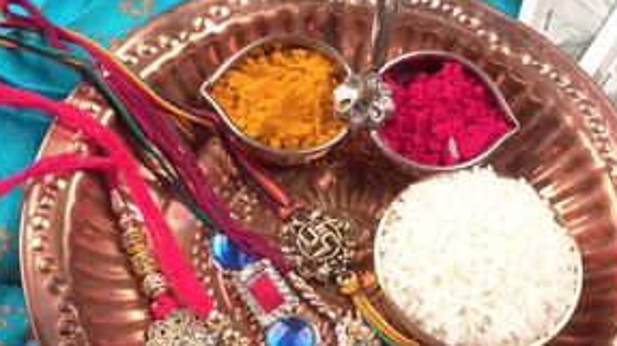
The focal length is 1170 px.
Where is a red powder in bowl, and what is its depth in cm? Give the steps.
Position in the image: (443, 117)
Edge pixels: (381, 127), (504, 112)
Size in pixels = sqrt((504 - 381)^2 + (127 - 112)^2) = 124 px
Actual size ≈ 3.7 cm
Depth = focal length * actual size / size in pixels = 1170 * 3.7 / 124 = 34.9 cm
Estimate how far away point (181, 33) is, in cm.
35.8
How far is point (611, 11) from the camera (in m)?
0.41
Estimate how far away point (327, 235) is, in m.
0.35
